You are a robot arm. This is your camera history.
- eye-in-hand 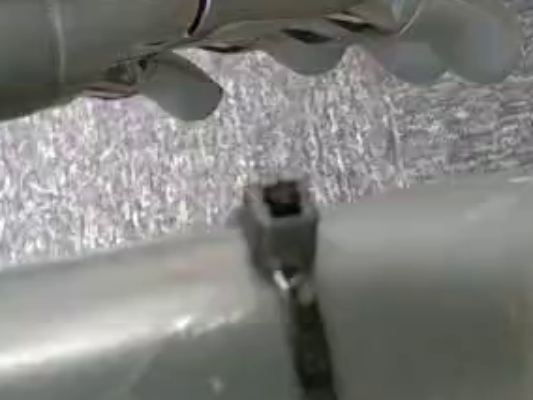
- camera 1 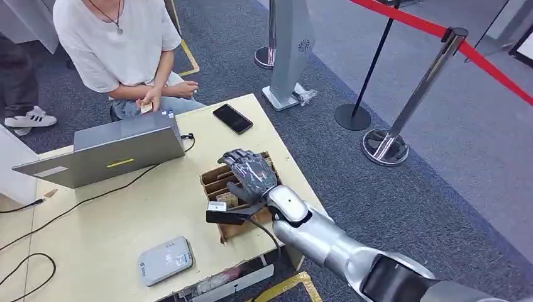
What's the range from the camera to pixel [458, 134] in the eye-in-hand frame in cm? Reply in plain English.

Somewhere near 72.5 cm.

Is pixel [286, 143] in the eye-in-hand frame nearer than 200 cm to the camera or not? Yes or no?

Yes

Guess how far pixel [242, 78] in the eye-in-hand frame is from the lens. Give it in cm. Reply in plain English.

Around 82.7 cm.

